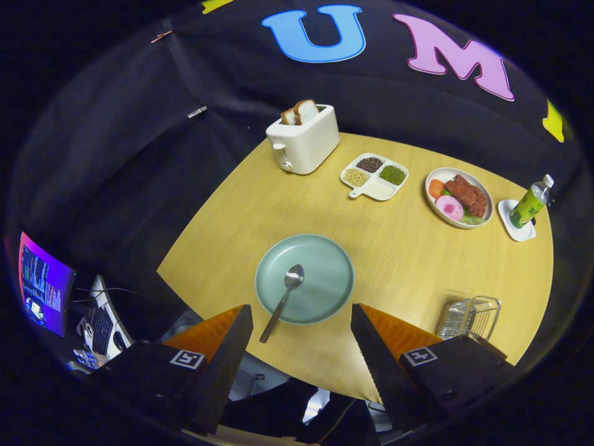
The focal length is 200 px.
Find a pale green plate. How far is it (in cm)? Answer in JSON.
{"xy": [329, 266], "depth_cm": 41.0}
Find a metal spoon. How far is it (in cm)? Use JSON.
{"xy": [284, 298], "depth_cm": 38.2}
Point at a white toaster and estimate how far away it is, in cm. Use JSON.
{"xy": [304, 141], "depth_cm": 47.6}
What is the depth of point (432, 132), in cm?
51.0
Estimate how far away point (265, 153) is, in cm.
73.5
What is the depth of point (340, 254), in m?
0.41
